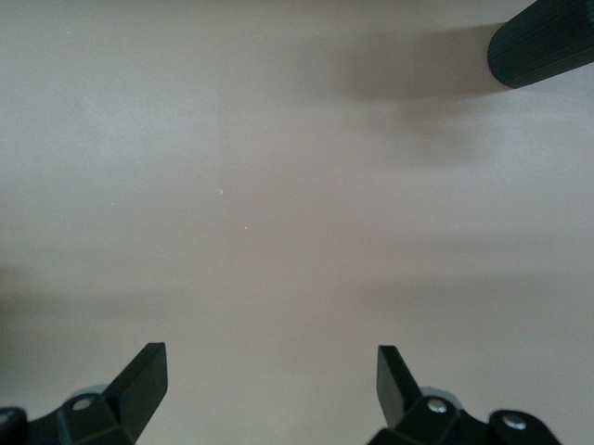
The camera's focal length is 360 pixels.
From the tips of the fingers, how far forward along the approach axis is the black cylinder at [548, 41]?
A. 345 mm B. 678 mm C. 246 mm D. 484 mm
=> C
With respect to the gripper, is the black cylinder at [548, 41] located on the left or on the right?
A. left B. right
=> B
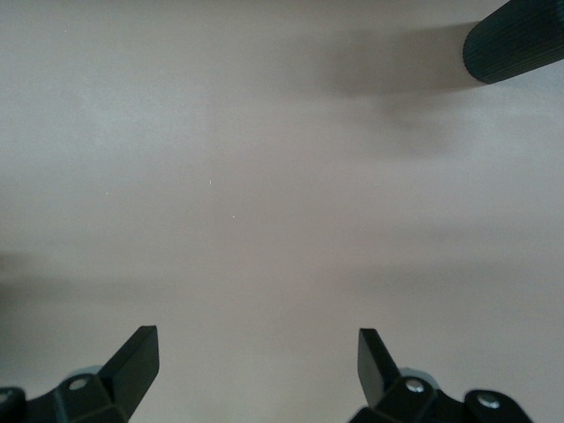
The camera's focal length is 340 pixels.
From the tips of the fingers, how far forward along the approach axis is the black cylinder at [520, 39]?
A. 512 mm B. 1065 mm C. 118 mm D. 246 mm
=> D
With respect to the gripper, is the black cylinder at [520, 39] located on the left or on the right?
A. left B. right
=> B
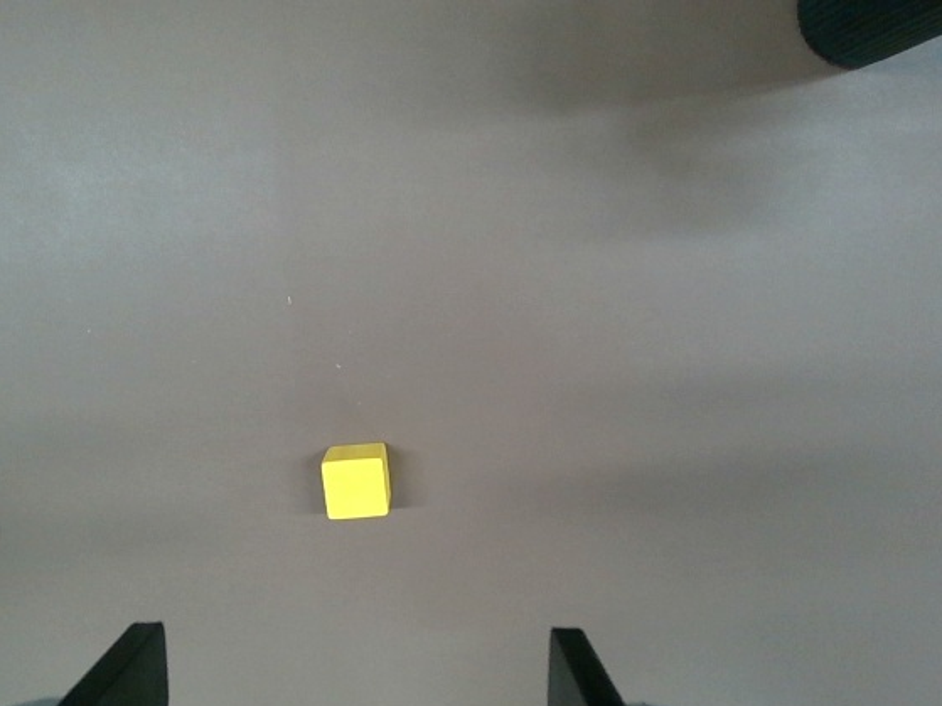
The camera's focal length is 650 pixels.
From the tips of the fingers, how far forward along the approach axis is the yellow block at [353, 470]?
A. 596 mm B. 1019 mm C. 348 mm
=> C
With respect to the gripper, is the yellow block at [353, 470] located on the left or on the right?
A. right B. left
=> B
